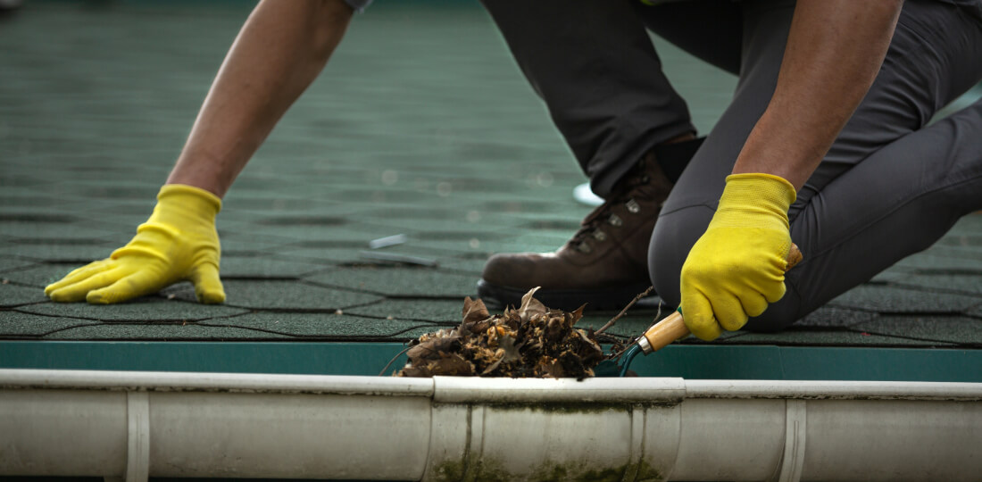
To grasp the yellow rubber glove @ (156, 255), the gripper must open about 0.09 m.
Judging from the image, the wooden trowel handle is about 0.15 m long.
